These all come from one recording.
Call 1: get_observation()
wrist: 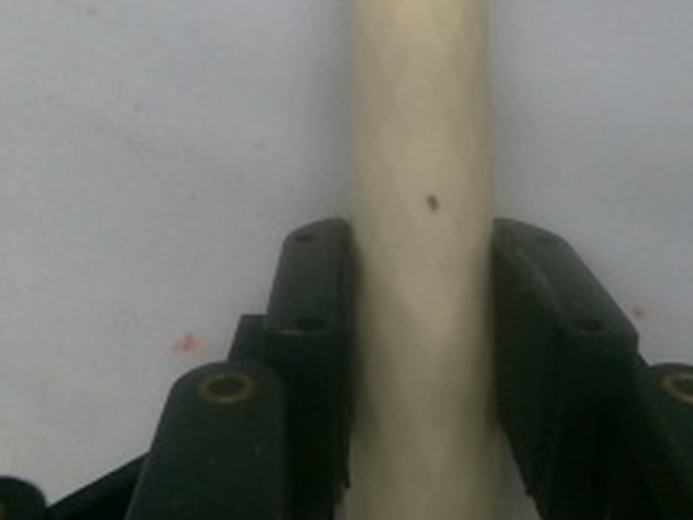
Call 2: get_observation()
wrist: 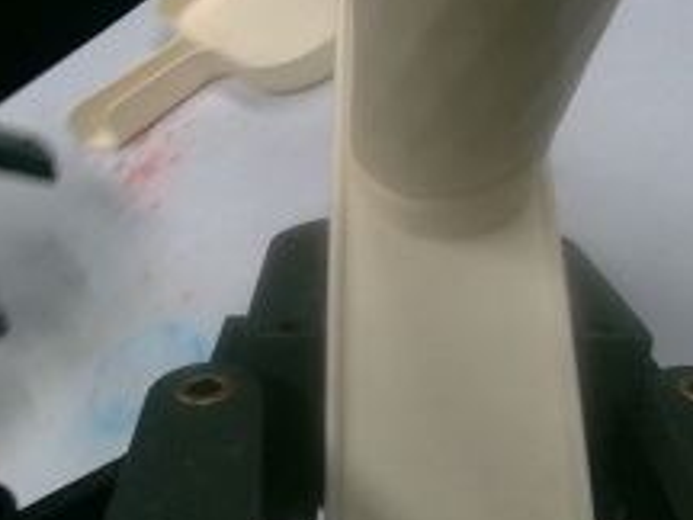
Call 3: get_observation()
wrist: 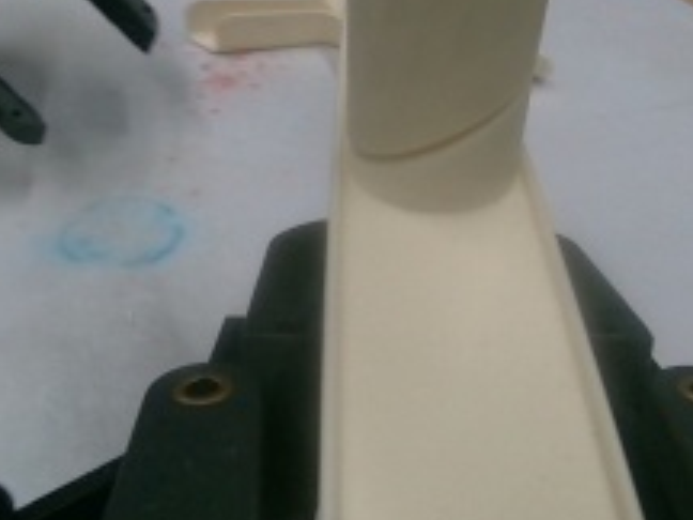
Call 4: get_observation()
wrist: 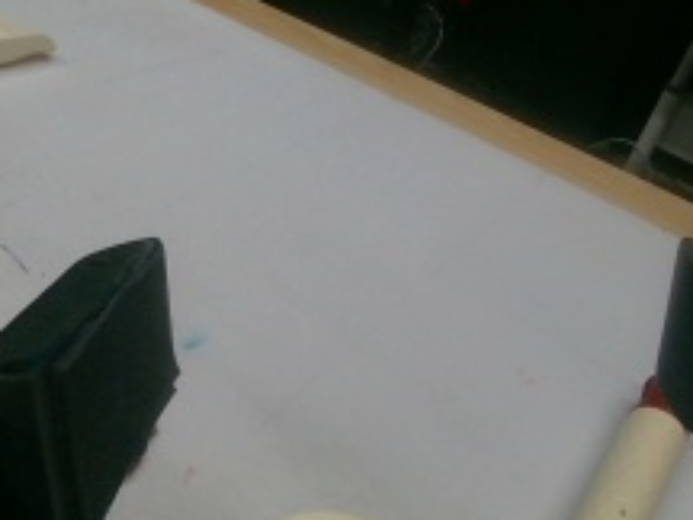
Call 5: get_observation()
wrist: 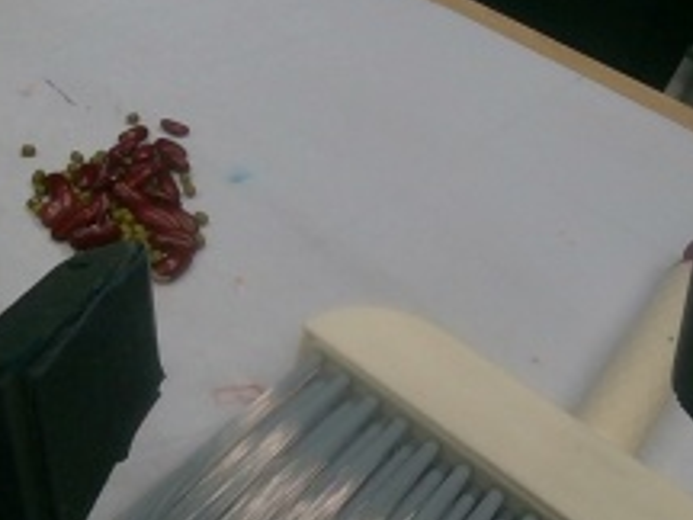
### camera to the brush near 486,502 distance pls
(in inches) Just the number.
6.4

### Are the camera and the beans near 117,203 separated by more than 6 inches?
Yes.

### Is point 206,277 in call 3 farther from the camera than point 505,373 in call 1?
Yes.

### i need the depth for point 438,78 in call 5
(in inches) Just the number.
15.2

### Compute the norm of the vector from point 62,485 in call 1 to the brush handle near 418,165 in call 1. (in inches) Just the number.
2.9

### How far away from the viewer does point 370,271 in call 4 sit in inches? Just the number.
13.1

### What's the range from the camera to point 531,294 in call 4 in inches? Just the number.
13.5

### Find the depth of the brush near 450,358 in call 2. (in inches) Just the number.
3.1

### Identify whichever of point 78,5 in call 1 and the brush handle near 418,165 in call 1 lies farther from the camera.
point 78,5 in call 1

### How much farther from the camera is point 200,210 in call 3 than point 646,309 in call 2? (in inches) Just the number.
3.4

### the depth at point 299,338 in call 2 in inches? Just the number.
3.2

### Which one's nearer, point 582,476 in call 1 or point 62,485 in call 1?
point 582,476 in call 1

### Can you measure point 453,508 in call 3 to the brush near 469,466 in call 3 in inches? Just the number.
0.2

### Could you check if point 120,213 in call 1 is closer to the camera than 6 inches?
Yes.

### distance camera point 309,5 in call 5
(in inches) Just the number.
16.8

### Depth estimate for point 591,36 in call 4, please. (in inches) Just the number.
66.0

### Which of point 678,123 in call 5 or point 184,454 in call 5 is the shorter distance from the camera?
point 184,454 in call 5

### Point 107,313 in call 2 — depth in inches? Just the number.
11.6

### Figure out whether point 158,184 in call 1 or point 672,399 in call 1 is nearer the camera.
point 672,399 in call 1

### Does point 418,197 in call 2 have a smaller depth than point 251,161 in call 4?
Yes.

